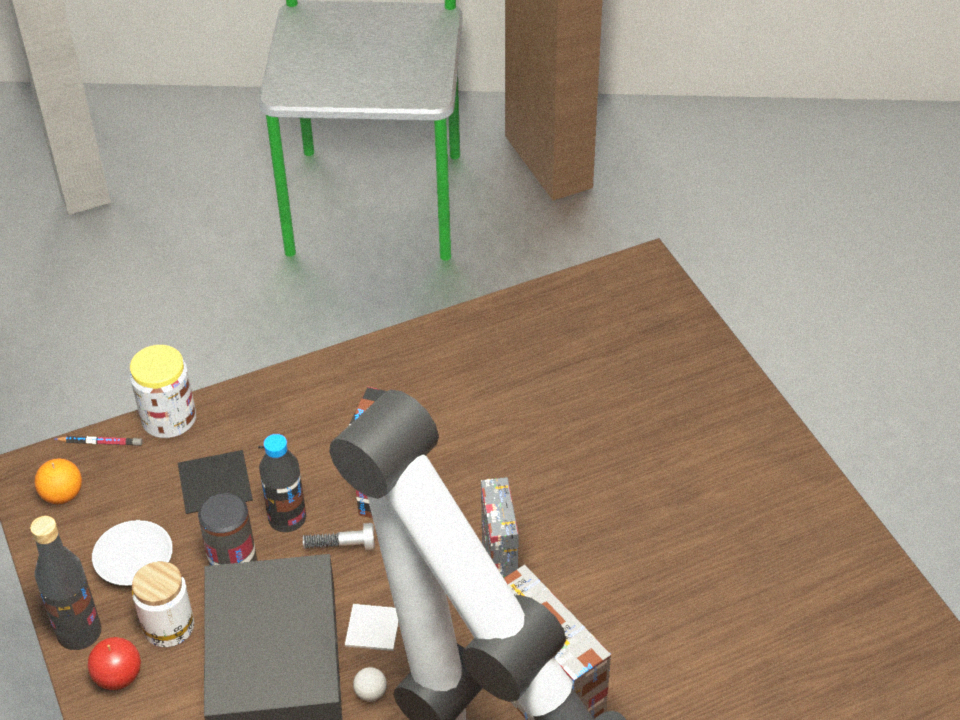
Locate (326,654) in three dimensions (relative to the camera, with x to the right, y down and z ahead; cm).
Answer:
(-19.5, 37.3, 207.3)

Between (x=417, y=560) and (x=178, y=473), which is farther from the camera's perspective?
(x=178, y=473)

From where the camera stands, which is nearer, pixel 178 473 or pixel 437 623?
pixel 437 623

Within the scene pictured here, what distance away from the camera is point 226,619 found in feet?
6.926

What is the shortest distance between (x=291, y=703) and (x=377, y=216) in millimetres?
2197

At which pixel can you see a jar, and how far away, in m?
[162, 604], 2.094 m

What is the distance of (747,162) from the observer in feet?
13.783

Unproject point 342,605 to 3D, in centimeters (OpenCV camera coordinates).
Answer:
(-18.6, 33.1, 220.6)

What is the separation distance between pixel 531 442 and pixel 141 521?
1.869 ft

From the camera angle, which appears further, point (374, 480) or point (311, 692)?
point (311, 692)

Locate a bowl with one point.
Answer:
[130,550]

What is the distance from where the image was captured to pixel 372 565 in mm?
2250

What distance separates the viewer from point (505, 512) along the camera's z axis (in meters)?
2.083

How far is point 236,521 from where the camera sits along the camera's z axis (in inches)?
84.73

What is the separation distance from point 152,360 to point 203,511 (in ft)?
0.961

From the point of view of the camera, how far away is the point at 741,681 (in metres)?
2.117

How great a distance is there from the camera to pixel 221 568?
2166mm

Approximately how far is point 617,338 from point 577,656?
0.745 m

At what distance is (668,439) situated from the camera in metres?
2.398
